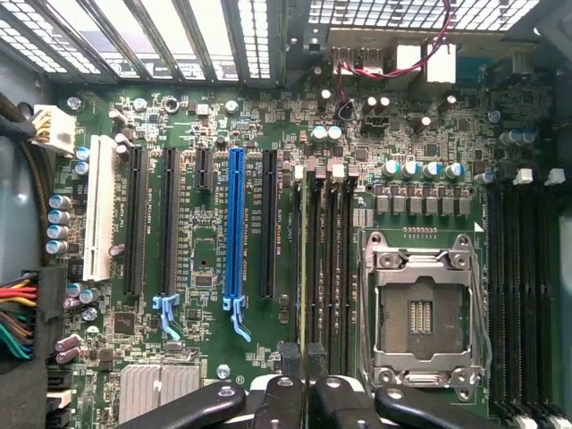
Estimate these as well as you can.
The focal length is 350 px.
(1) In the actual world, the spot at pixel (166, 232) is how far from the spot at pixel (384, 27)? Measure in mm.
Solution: Approx. 173 mm
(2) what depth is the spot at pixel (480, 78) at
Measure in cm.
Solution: Approx. 22.9 cm
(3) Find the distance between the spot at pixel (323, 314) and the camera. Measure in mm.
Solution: Approx. 217 mm
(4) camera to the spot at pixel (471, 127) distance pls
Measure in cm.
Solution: Approx. 22.9 cm
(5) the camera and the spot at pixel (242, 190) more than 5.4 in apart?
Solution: Yes
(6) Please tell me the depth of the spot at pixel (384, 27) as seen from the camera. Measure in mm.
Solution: Approx. 194 mm
